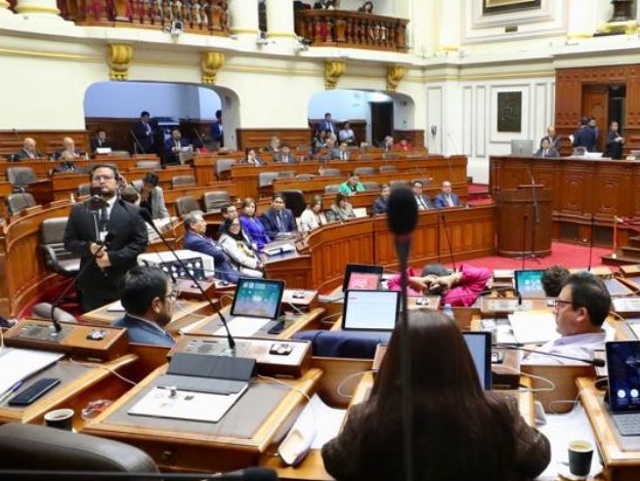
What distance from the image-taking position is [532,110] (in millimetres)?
12752

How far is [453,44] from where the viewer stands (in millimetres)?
14158

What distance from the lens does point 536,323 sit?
9.88 ft

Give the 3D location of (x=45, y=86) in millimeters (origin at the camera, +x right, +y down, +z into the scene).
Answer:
(-4387, -2559, 10600)

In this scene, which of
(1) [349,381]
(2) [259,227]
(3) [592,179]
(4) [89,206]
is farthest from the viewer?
(3) [592,179]

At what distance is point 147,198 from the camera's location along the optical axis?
271 inches

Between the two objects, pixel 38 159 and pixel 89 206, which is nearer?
pixel 89 206

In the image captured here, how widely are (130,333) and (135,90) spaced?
1448 centimetres

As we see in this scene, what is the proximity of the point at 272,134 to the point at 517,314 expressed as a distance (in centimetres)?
1034

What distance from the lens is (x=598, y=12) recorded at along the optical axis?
1111 centimetres

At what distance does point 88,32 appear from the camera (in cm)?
1069

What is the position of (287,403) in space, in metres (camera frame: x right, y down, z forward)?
(-0.10, 0.57, 2.23)

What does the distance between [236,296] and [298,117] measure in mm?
10355

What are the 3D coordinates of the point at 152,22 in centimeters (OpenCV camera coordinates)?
(-296, -398, 1127)

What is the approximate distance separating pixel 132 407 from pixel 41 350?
2.47 feet

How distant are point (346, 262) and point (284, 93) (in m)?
6.89

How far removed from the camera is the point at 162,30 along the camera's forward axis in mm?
11241

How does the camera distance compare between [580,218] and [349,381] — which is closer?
[349,381]

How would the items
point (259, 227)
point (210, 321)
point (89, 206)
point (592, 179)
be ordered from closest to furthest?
point (210, 321), point (89, 206), point (259, 227), point (592, 179)

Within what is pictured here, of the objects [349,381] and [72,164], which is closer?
[349,381]

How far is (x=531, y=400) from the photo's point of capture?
2.18 meters

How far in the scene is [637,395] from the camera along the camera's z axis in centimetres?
198

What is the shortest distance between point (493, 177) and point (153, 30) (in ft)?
21.8
